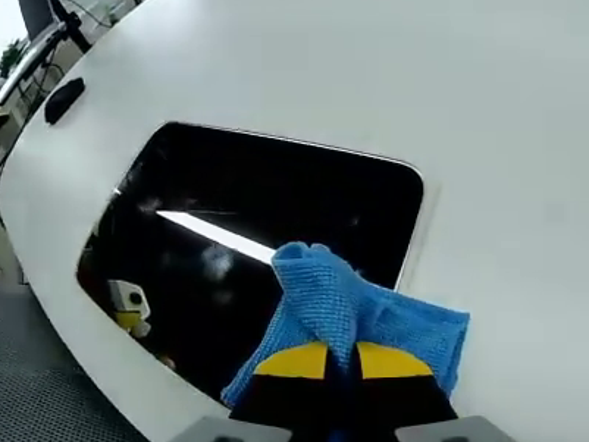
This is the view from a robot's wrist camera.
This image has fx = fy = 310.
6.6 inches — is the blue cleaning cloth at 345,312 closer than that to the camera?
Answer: yes
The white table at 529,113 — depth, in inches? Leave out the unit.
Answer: 6.4
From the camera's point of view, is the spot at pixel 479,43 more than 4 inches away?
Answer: yes
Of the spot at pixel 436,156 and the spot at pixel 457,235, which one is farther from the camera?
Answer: spot at pixel 436,156
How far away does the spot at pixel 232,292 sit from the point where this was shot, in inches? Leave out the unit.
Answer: 6.4
